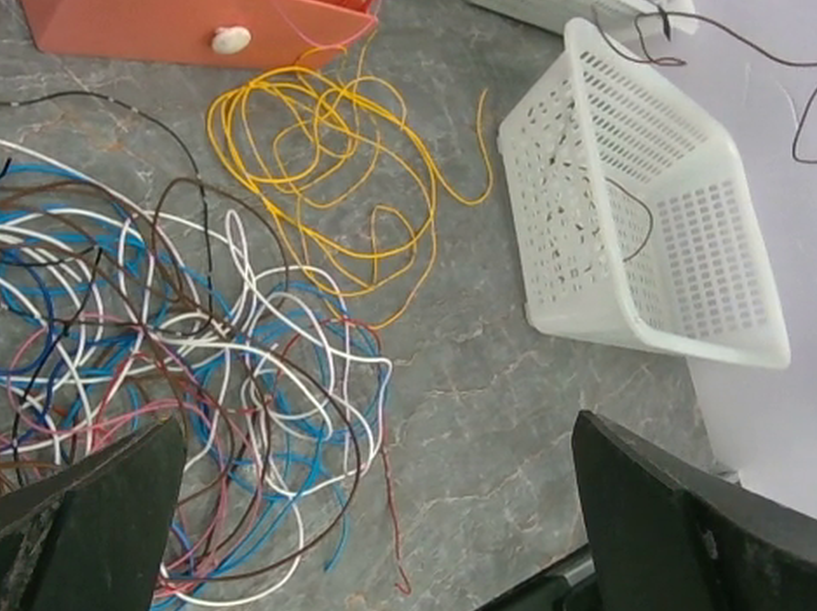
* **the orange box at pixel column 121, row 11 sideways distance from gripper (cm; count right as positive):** -12.1
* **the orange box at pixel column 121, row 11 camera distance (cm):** 31.7
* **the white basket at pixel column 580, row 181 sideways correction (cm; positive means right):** 14.5
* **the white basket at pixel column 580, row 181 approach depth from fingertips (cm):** 32.8
